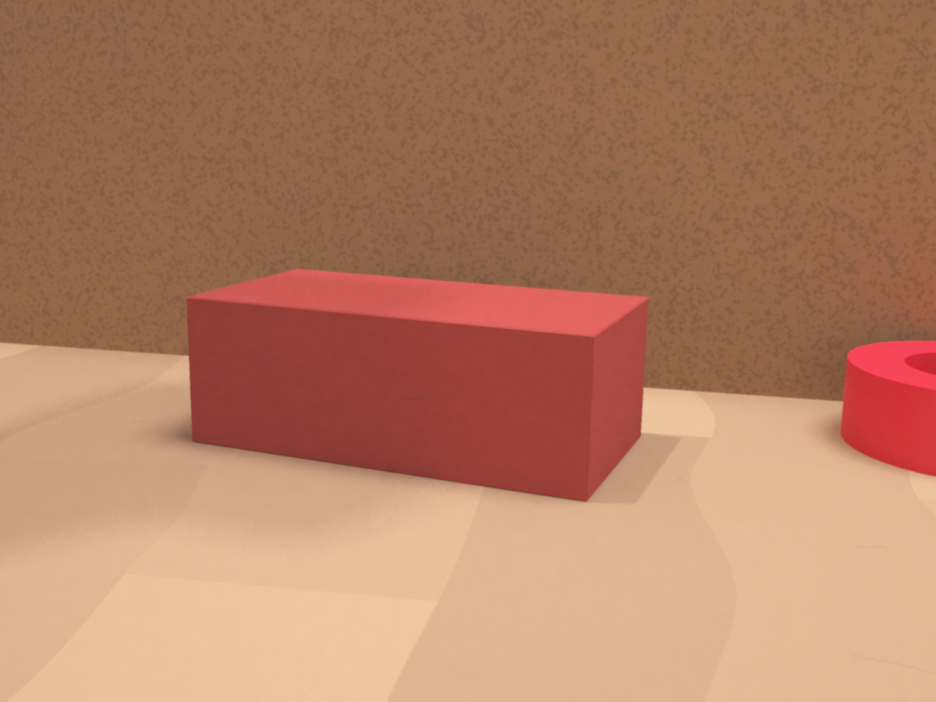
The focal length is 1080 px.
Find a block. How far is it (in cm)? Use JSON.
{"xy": [422, 377], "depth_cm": 22.0}
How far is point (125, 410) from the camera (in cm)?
27.0
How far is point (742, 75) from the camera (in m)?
0.279
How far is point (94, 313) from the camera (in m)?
0.334
